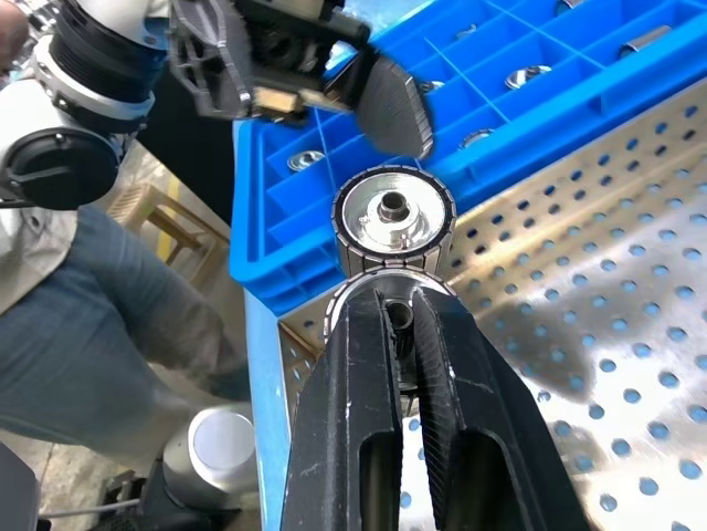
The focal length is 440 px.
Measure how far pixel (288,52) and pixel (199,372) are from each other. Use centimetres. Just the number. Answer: 87.1
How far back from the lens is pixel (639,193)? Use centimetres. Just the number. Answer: 22.4
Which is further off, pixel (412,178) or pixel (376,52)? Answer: pixel (376,52)
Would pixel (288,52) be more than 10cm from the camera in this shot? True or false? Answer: true
